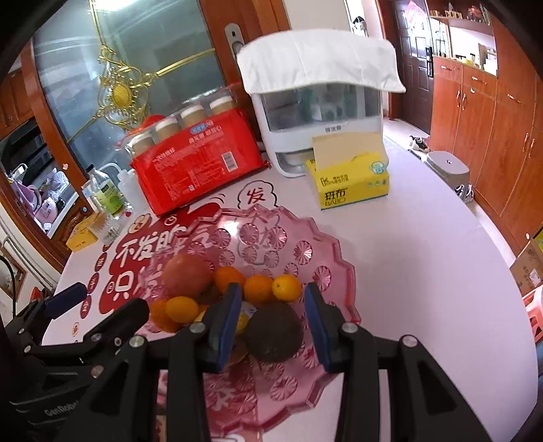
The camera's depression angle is 43°.
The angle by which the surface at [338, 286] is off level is 46°.
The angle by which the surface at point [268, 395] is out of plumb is 43°.
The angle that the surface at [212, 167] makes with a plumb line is 17°.
